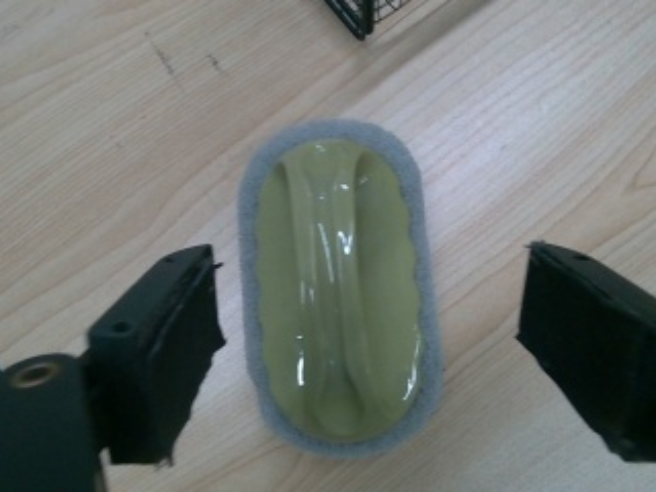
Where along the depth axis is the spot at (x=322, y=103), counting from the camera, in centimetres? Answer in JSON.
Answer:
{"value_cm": 21.9}
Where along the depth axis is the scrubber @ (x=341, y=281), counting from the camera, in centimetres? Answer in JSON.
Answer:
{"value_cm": 16.1}
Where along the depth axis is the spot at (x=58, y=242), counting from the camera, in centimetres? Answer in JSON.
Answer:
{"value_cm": 21.9}
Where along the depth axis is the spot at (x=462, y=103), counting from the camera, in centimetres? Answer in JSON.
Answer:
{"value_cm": 21.2}
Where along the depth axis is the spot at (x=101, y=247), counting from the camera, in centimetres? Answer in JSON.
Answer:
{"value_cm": 21.7}
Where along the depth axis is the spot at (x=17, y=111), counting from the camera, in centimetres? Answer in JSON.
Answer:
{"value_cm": 23.4}
